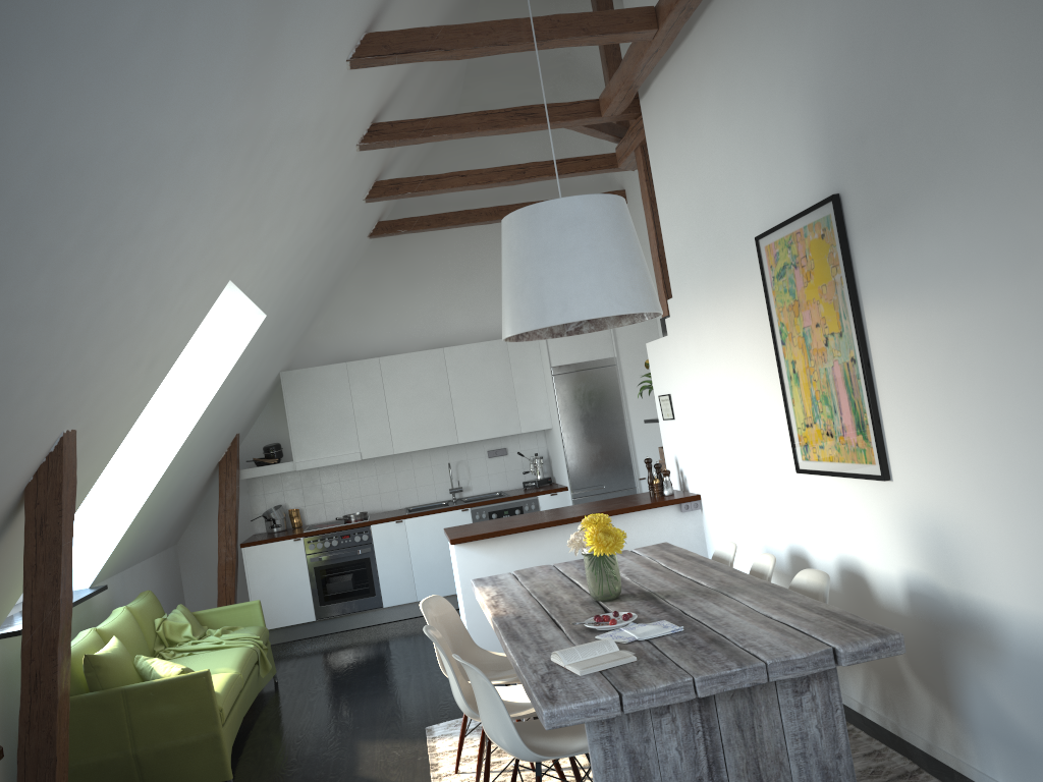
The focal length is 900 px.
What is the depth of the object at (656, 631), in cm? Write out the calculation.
Endpoints: (623, 632), (682, 626)
Real size: about 21.3 cm
Size in the image = sqrt((682 - 623)^2 + (632 - 626)^2) = 59 px
Distance from the camera = focal length * real size / size in the image = 900 * 21.3 / 59 = 324.9 cm
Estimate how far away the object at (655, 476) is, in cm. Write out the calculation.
Endpoints: (649, 457), (655, 498)
Real size: about 28.8 cm
Size in the image = sqrt((655 - 649)^2 + (498 - 457)^2) = 41 px
Distance from the camera = focal length * real size / size in the image = 900 * 28.8 / 41 = 632.2 cm
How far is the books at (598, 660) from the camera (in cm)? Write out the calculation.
Endpoints: (550, 656), (635, 658)
Real size: about 28.1 cm
Size in the image = sqrt((635 - 550)^2 + (658 - 656)^2) = 85 px
Distance from the camera = focal length * real size / size in the image = 900 * 28.1 / 85 = 297.5 cm
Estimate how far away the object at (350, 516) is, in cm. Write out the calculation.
Endpoints: (336, 520), (368, 515)
Real size: about 30.4 cm
Size in the image = sqrt((368 - 336)^2 + (520 - 515)^2) = 32 px
Distance from the camera = focal length * real size / size in the image = 900 * 30.4 / 32 = 855.0 cm
